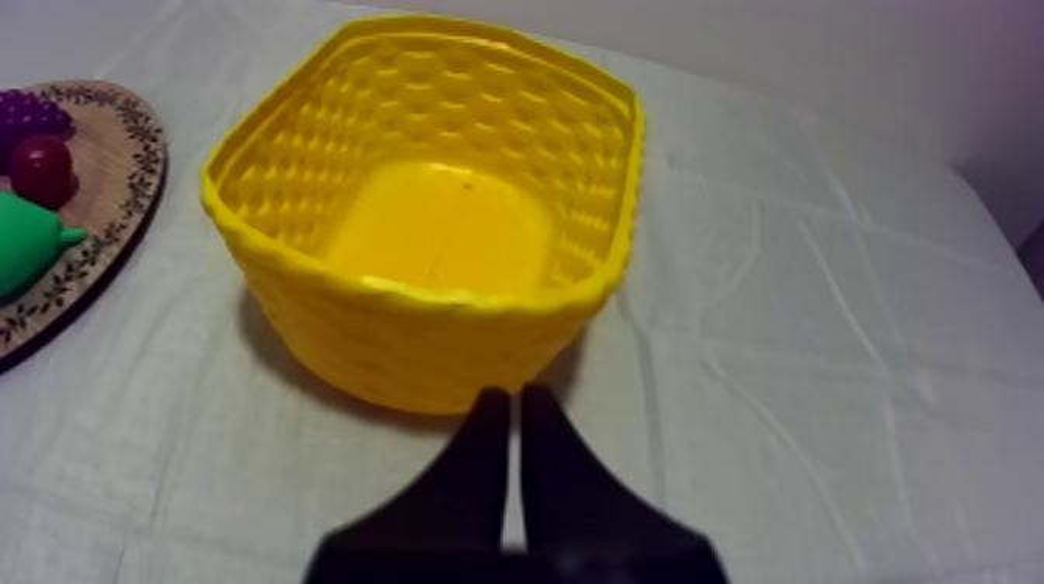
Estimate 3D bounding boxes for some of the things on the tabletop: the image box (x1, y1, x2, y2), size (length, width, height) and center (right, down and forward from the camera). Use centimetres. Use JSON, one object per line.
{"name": "yellow plastic basket", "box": [202, 17, 645, 413], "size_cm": [22.1, 18.1, 10.7], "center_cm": [-4.4, -4.6, 30.8]}

